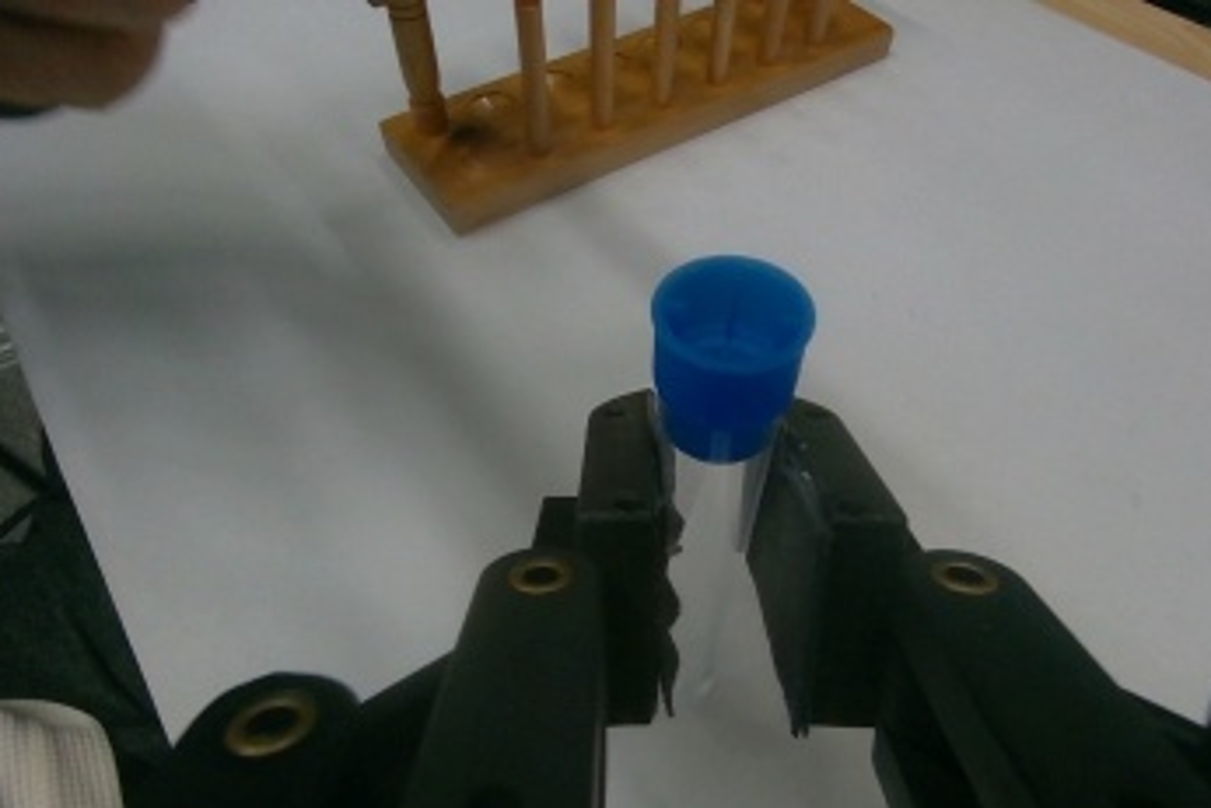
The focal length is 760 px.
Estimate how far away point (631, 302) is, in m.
0.276
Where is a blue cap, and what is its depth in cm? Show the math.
Position in the image: (733, 306)
Opposite edges: (733, 257), (733, 459)
Apparent span = 459 − 257 = 202 px
Real span ≈ 2.1 cm
Distance = focal length × real span ÷ apparent span = 760 × 2.1 ÷ 202 = 7.9 cm
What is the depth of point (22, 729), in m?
0.225
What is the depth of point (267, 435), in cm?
24.1
